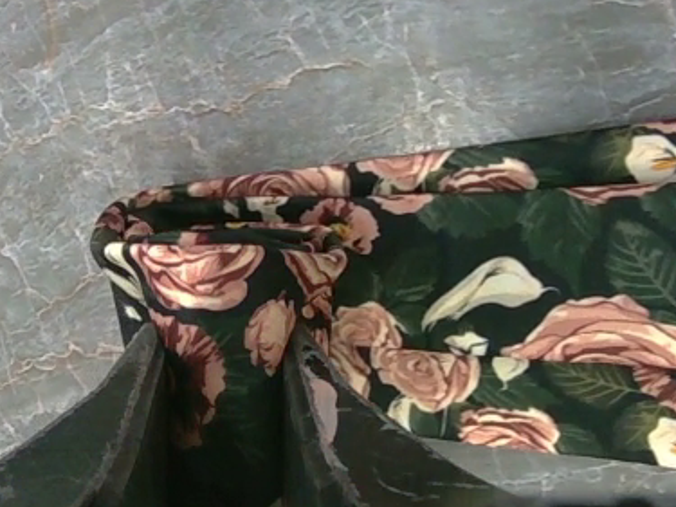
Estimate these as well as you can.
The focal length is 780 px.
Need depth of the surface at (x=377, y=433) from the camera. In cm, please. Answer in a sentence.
The camera is separated from the surface at (x=377, y=433) by 9.4 centimetres.
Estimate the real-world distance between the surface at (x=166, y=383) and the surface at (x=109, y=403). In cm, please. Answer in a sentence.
Taking depth into account, the surface at (x=166, y=383) and the surface at (x=109, y=403) are 2.1 centimetres apart.
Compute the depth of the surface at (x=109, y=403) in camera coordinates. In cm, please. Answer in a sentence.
The camera depth at the surface at (x=109, y=403) is 10.0 centimetres.
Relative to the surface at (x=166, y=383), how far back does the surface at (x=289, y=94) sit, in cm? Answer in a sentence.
The front-to-back separation from the surface at (x=166, y=383) back to the surface at (x=289, y=94) is 4.9 centimetres.
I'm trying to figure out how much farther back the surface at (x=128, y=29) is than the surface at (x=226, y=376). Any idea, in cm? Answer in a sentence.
Subtracting the depth of the surface at (x=226, y=376) from that of the surface at (x=128, y=29) gives 6.5 centimetres.
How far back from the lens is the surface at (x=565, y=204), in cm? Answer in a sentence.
In this image, the depth of the surface at (x=565, y=204) is roughly 14.4 centimetres.
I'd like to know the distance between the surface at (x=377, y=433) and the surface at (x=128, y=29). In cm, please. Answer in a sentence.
The surface at (x=377, y=433) and the surface at (x=128, y=29) sit about 12.7 centimetres from each other.
